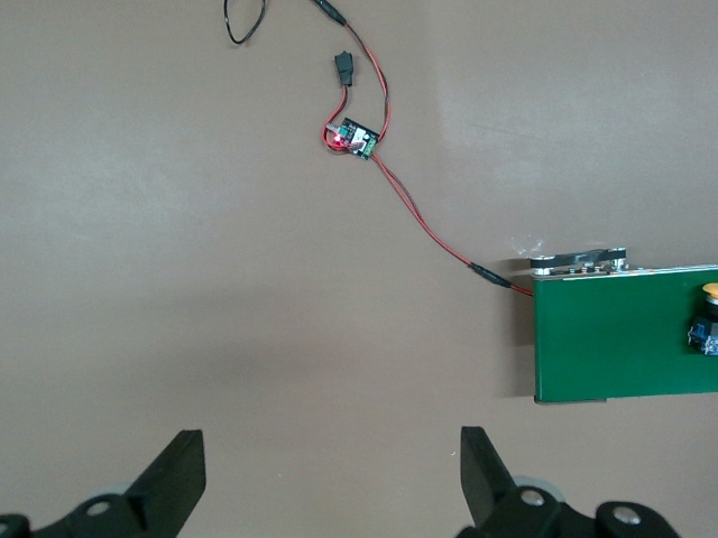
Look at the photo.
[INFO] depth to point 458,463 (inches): 24.0
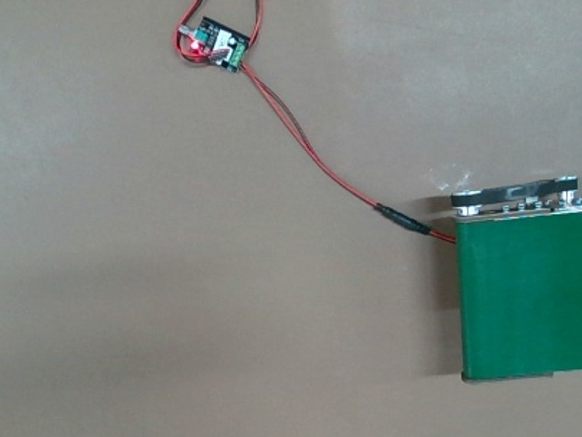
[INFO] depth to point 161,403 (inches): 23.3
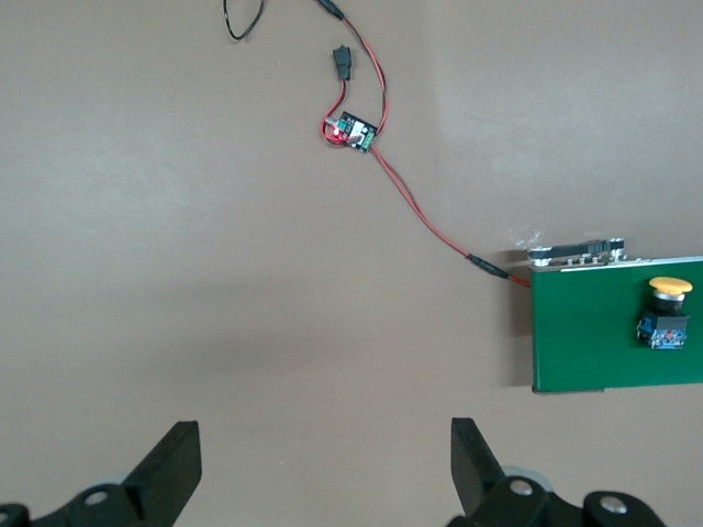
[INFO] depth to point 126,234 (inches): 23.0
